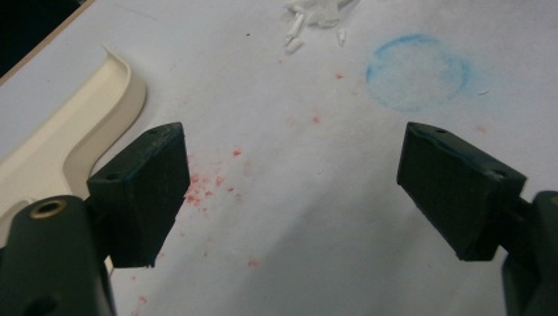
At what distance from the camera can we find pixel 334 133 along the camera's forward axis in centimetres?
14.0

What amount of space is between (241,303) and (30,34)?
5.852ft

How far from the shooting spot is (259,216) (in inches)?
5.24

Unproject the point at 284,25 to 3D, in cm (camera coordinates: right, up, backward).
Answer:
(0.4, 9.0, -19.3)

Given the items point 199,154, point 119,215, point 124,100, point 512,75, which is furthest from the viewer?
point 124,100

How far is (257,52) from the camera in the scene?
190mm

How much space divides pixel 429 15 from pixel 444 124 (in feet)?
0.232

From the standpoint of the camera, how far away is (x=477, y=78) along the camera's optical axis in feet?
0.416

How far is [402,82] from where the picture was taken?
14.0 cm

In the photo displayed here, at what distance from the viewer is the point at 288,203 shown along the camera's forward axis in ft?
0.430

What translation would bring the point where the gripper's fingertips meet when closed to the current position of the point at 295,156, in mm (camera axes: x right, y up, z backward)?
(3, -4, -34)

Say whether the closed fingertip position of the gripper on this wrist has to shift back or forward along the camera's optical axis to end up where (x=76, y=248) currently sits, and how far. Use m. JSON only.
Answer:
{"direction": "back", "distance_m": 0.051}

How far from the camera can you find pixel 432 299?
96 mm

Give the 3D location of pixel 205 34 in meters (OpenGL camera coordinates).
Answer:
(-0.057, 0.097, -0.223)

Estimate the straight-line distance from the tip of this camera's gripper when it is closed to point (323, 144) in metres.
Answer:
0.036

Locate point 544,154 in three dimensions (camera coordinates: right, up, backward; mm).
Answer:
(97, 1, -104)

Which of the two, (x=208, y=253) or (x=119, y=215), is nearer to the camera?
(x=119, y=215)

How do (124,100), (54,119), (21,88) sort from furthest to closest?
(21,88)
(54,119)
(124,100)

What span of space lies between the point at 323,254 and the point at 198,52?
0.175 meters

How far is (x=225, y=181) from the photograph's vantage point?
15.0 centimetres

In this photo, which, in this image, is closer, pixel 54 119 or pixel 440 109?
pixel 440 109

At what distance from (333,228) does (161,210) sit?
6.8cm

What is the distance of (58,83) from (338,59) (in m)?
0.276

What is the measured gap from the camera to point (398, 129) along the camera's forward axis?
0.424 feet

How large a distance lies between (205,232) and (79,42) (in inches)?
11.61

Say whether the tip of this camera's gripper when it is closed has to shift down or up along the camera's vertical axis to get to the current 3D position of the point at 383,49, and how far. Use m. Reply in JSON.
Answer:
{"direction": "up", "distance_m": 0.054}

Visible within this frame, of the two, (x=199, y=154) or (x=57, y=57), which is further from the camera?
(x=57, y=57)
